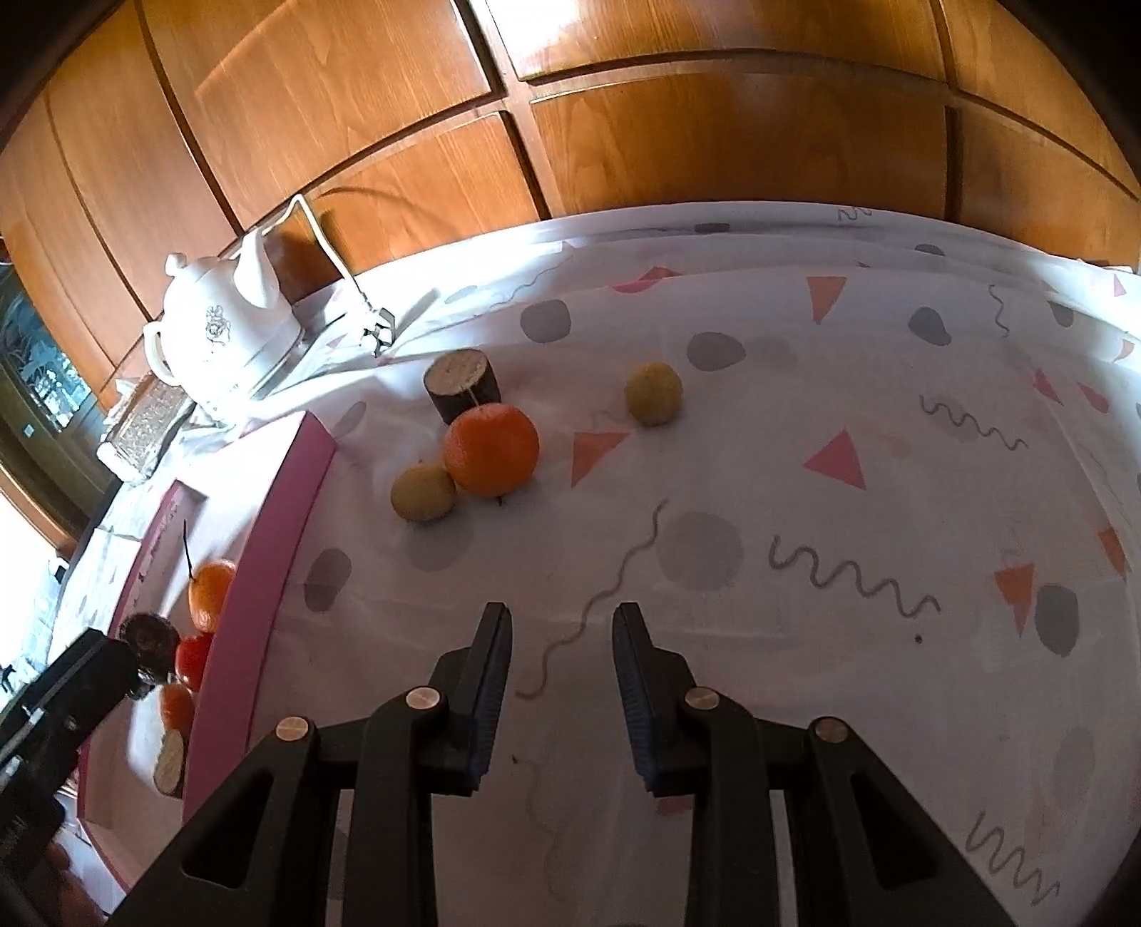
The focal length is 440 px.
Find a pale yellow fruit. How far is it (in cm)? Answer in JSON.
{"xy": [421, 490], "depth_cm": 17.4}
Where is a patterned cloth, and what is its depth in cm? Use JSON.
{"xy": [885, 516], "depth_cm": 12.9}
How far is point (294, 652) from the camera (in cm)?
15.6
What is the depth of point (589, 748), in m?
0.114
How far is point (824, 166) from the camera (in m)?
0.232
